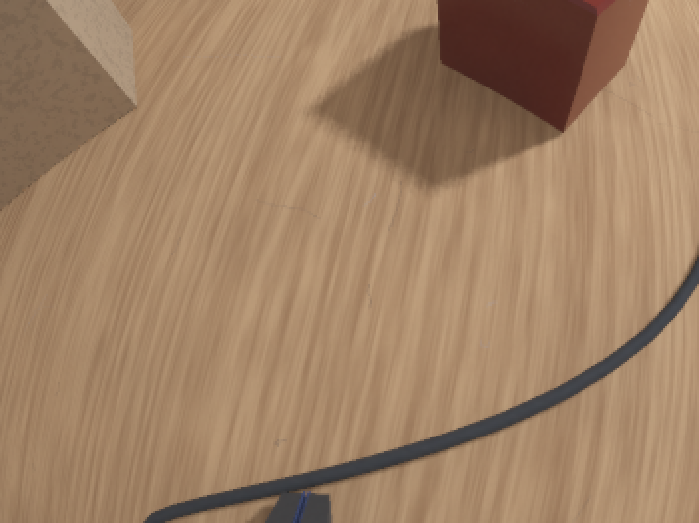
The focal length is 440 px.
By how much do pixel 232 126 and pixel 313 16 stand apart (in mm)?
72

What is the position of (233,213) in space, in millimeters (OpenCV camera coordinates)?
(-41, -17, 153)

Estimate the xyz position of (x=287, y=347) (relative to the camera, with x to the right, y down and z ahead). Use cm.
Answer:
(-1.9, 2.5, 12.9)

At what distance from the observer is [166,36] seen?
21.4 cm

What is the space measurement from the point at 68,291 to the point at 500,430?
0.555ft

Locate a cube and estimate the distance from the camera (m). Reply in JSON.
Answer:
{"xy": [540, 8], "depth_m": 0.105}

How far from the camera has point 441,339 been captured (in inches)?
4.77

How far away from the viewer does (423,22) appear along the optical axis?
6.90 inches

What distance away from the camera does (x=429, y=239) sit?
134 mm

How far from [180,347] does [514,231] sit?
11.3 centimetres

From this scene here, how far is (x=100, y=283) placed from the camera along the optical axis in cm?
15.5

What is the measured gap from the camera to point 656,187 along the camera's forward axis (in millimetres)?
126

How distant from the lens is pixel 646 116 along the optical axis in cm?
13.8

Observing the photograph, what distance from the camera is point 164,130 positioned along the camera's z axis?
0.590 feet

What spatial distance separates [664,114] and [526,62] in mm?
66
